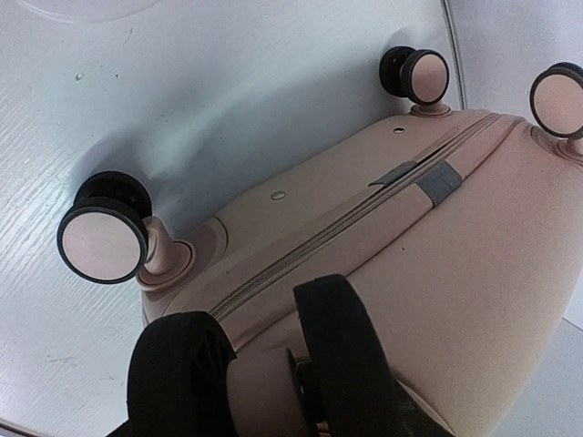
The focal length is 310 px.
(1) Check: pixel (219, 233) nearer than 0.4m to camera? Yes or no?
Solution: yes
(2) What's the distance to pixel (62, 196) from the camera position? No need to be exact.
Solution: Pixel (62, 196) sits about 17cm away.
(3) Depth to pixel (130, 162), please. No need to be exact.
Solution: Maybe 19cm.
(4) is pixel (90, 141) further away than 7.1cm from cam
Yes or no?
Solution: yes
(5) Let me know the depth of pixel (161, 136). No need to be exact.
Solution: It's about 20cm away.
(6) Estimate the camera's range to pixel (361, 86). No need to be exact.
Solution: Close to 27cm.
